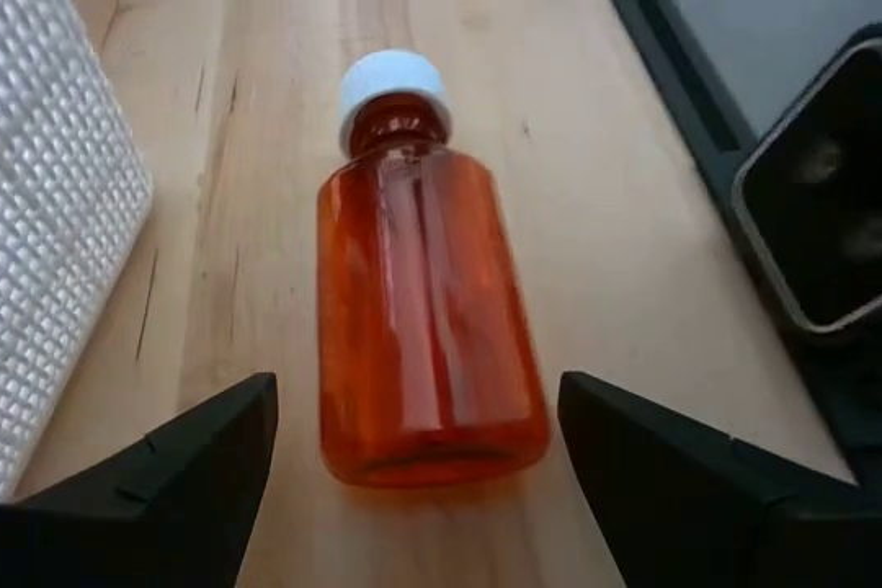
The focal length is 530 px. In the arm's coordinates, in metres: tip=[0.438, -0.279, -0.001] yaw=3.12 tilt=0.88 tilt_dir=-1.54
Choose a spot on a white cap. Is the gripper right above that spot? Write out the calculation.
White cap: pixel (392, 75)
Going straight down, the gripper lands at: (421, 391)
Error right in the image ≈ -0.005 m
Error up in the image ≈ 0.070 m
Image right, in the arm's axes = (cos(yaw), sin(yaw)) = (cos(3.12), sin(3.12)) = (-1.000, 0.022)
Image up, in the arm's axes = (-sin(yaw), cos(yaw)) = (-0.022, -1.000)
Move = error right × image right + error up × image up = -0.005 × (-1.000, 0.022) + 0.070 × (-0.022, -1.000) = (0.003, -0.070) m
Goal = tip + move = (0.438, -0.279) + (0.003, -0.070) = (0.441, -0.349) m
Distance to move = √(0.003² + (-0.070)²) = 0.070 m
Lined up (within 0.02 m)? 0.070 ≥ 0.02, so no
